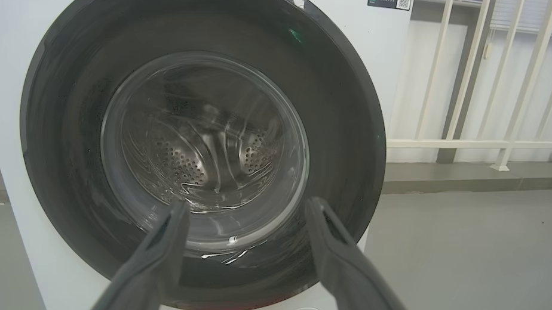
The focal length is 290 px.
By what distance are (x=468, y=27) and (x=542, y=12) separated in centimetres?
33.9

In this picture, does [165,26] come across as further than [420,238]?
No

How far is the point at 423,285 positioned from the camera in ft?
2.760

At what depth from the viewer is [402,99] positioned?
154.6 centimetres

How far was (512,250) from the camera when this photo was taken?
40.69 inches

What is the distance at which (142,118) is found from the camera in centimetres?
44.4

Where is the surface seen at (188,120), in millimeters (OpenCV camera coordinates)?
(-141, -55, 467)

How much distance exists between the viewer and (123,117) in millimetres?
420

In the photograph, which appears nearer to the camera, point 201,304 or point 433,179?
point 201,304

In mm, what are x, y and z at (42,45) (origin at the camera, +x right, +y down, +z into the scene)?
(-277, -132, 331)

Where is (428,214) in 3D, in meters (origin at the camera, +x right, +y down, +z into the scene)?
(0.657, 0.262, 1.265)

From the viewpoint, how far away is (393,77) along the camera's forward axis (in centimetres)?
45.8

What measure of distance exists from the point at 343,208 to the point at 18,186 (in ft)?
1.571

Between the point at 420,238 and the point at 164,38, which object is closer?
the point at 164,38

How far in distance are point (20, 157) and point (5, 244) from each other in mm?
800

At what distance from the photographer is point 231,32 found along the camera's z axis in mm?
369

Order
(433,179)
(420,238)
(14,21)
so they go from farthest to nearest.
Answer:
1. (433,179)
2. (420,238)
3. (14,21)

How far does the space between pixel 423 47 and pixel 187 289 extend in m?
1.563

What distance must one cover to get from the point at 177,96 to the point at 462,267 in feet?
3.311

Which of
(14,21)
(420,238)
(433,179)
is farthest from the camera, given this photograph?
(433,179)

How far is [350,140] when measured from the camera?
39.9 centimetres

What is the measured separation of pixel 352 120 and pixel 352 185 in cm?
8.8

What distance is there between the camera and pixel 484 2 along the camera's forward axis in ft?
4.652
